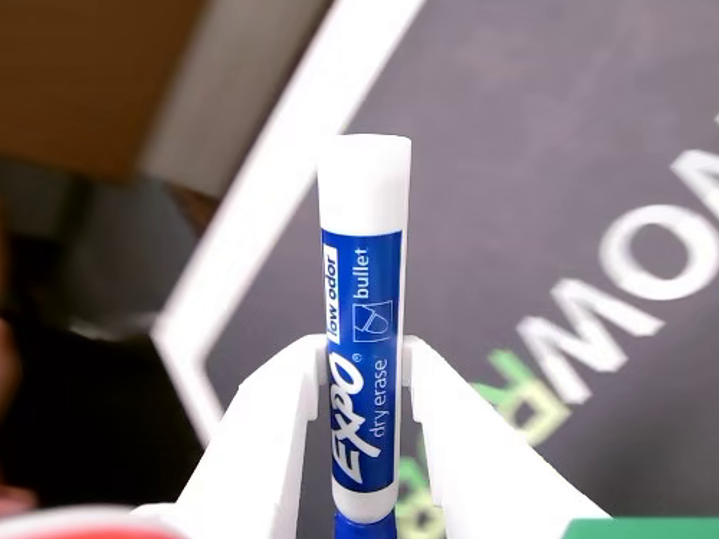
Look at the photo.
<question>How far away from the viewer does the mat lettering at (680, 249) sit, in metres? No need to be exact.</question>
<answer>0.20 m</answer>
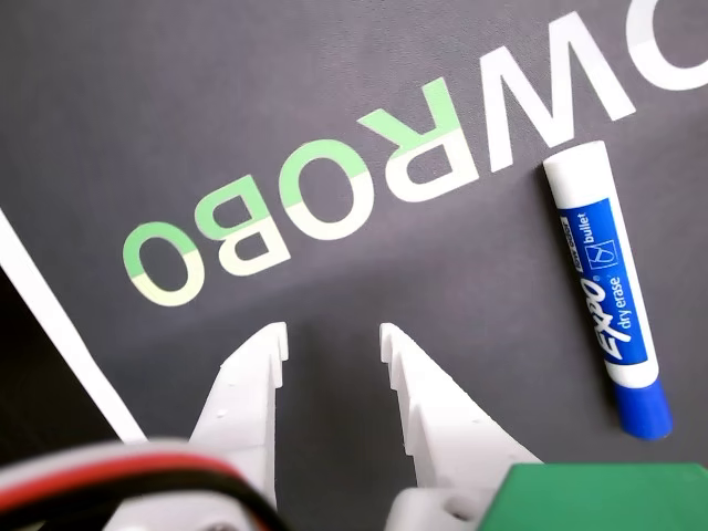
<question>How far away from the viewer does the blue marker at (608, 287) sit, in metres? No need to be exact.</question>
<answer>0.14 m</answer>
